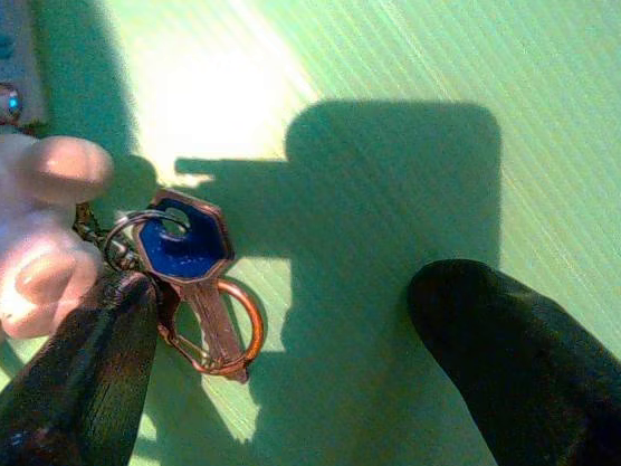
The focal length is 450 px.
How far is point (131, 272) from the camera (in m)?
0.098
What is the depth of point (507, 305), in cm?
9.3
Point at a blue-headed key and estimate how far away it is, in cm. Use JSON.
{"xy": [184, 249], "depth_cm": 10.0}
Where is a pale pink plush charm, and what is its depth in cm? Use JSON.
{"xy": [2, 230], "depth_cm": 7.8}
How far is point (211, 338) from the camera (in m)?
0.100
